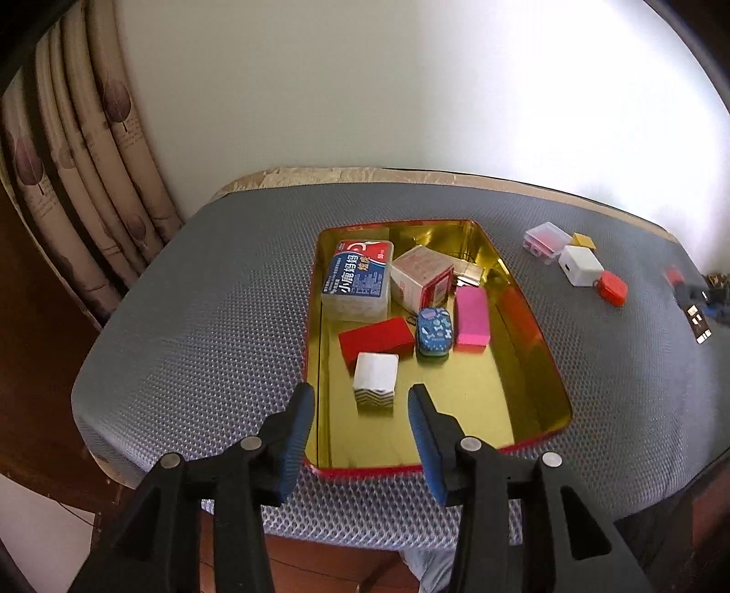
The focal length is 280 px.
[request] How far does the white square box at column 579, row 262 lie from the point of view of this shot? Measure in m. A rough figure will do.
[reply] approximately 0.26 m
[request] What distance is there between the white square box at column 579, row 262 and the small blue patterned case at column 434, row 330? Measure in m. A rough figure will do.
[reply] approximately 0.22 m
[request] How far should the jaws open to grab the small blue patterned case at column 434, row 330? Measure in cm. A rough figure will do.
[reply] approximately 3 cm
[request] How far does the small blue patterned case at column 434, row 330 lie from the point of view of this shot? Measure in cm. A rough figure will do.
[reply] approximately 22 cm
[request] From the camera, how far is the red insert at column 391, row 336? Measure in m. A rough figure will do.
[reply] approximately 0.23 m
